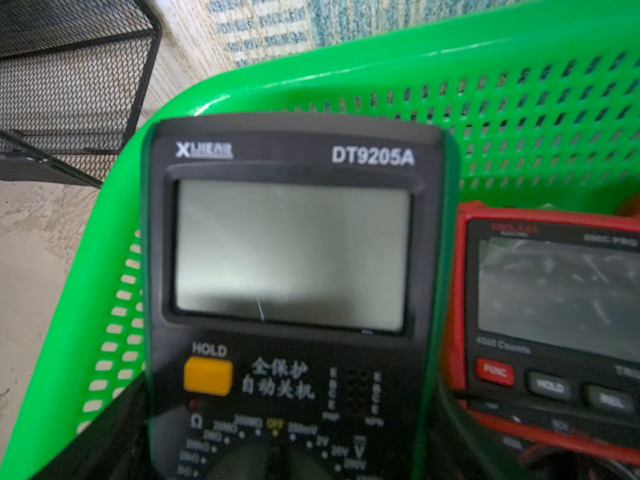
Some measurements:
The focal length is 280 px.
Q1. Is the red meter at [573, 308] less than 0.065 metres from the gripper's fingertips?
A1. No

